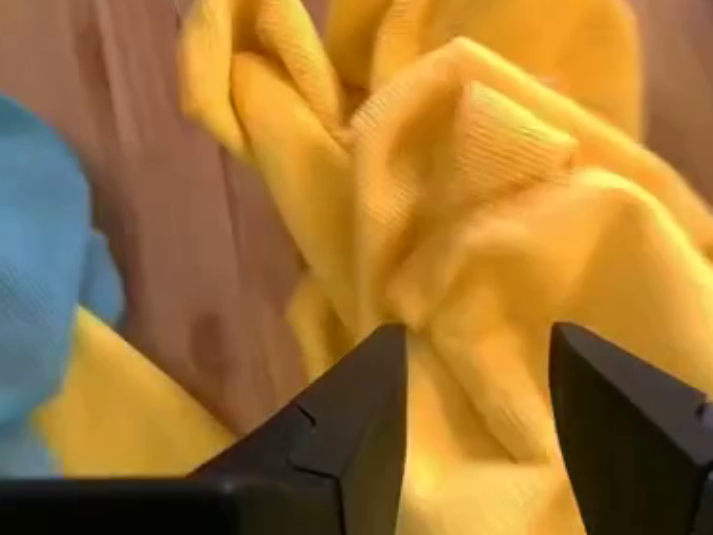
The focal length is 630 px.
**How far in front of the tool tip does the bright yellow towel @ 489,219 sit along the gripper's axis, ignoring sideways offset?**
8.5 cm

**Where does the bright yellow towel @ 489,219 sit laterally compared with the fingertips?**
0.8 cm to the right

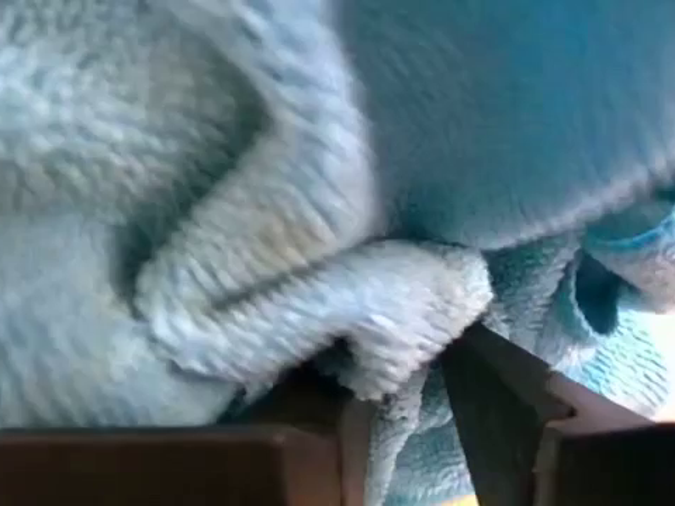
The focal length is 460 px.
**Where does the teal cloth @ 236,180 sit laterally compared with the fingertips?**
3.0 cm to the left

